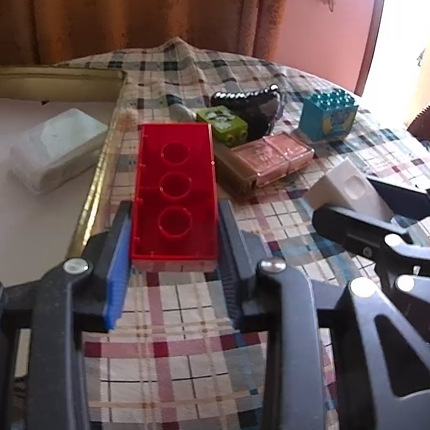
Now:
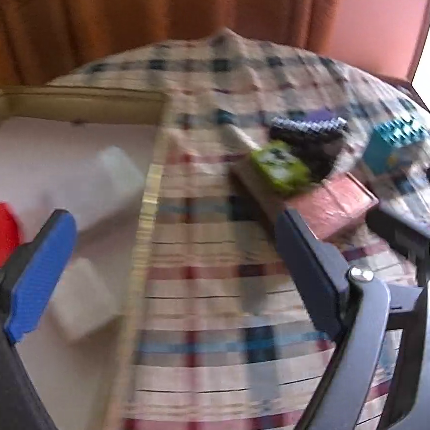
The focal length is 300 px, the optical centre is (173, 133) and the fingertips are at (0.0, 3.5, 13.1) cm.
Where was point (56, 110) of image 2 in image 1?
[26, 92]
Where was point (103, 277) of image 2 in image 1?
[63, 212]
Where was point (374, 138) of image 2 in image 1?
[307, 106]
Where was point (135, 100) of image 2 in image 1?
[98, 78]
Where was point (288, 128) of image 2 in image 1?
[227, 97]
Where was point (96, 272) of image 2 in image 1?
[57, 209]
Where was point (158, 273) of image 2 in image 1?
[115, 209]
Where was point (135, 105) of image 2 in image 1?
[97, 84]
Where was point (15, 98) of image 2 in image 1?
out of view
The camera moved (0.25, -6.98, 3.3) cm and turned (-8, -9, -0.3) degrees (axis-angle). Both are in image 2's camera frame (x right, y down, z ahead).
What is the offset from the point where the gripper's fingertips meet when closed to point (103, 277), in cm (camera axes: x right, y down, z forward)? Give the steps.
Same point in image 1: (63, 212)
Lens distortion: too large to triangulate
Depth ≈ 17.4 cm
Right of the camera ≈ -4.5 cm
Down from the camera ≈ 9.3 cm
From the fingertips = (right, down, depth) - fingertips = (-4.5, 9.3, 17.4) - (0.0, 3.5, 13.1) = (-4.5, 5.8, 4.3) cm
If I closed now, would that point be between the fingertips? no
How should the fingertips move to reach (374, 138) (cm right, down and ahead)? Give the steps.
Same point in image 1: (307, 106)
Lens distortion: noticeable, but triangulation still works here
Without the rotation = (307, 106) rotated by (8, 9, 0.3) degrees = (373, 59)
Disparity in y = 59 - 138 = -79 px
Pixels from centre = 59 - 133 = -74 px
Depth = (focal length · move down - pixels from centre · move ahead) / disparity = (300 · (-6.98) - (-74) · 3.3) / (-79) = (-2094 - (-244.2)) / (-79) = -1849.8 / (-79) = 23.4 cm
Right of the camera ≈ 18.7 cm
Down from the camera ≈ 0.5 cm
From the fingertips = (right, down, depth) - fingertips = (18.7, 0.5, 23.4) - (0.0, 3.5, 13.1) = (18.7, -3.0, 10.3) cm
If I closed now, would that point be between the fingertips? no
